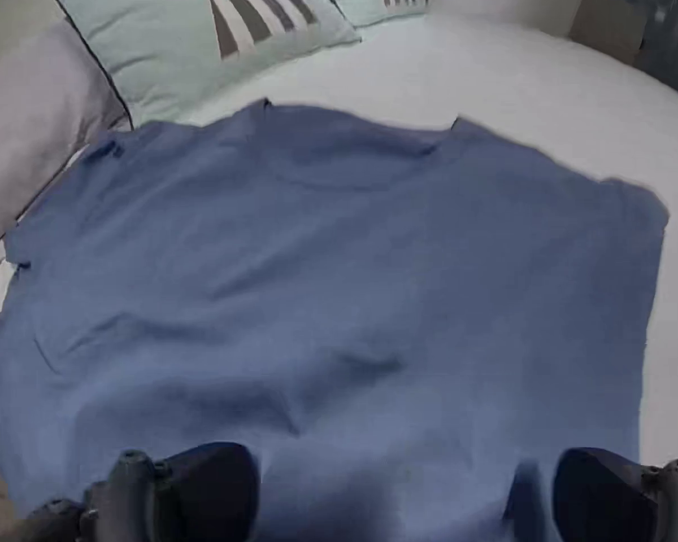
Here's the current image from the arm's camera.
1. I need the actual distance from the spot at (670,451) to the spot at (588,368), not the on-screen one. [centimeters] Format: JSON
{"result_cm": 6.7}
2. The spot at (670,451): less than 5 cm from camera? Format: JSON
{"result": false}
3. What's the depth of the spot at (208,113) in this frame? [centimeters] Format: JSON
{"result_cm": 32.1}
4. is the spot at (254,329) nearer to camera compared to the spot at (577,213)
Format: JSON
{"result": true}
5. Please report the distance between the lens and the spot at (588,368). [centimeters] Format: JSON
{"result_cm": 12.6}
